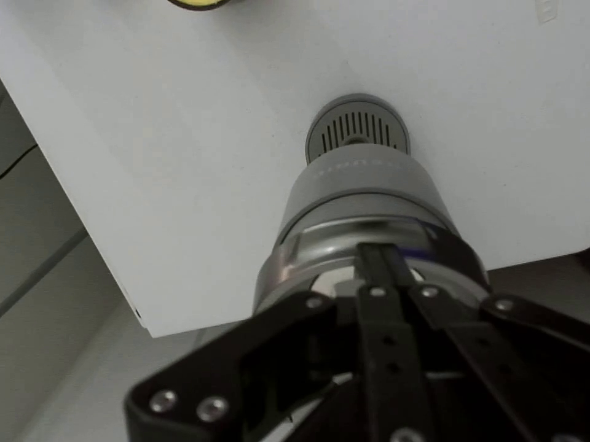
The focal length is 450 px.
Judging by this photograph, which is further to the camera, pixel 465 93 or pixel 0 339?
pixel 0 339

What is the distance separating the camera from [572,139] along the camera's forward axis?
48.0cm

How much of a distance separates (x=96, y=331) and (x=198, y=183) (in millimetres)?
829

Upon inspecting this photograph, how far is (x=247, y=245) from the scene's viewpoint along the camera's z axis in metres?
0.586

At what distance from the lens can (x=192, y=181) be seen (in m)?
0.554

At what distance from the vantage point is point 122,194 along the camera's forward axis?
1.883ft

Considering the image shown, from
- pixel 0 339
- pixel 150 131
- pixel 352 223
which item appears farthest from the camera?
pixel 0 339

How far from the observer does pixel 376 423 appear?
7.2 centimetres

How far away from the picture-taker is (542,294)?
809 mm

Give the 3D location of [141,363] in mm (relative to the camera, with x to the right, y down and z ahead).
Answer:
(-342, 319, 1010)

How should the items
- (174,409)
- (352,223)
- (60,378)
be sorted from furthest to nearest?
(60,378) → (352,223) → (174,409)

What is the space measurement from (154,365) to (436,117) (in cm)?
80.4

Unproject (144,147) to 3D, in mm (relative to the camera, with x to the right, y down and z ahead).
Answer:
(-180, -88, 541)

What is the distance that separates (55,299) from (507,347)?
46.05 inches

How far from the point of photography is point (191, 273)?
0.617 metres

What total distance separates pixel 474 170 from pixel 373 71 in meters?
0.160

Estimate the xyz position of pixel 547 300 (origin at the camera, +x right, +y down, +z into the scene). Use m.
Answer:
(0.448, 0.141, 0.794)

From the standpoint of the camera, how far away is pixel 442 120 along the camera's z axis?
48.6cm

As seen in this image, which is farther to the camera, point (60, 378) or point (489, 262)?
point (60, 378)

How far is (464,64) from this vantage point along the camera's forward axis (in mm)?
458

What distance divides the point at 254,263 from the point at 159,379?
0.507m

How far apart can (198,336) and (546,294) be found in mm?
724

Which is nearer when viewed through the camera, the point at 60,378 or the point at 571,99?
the point at 571,99
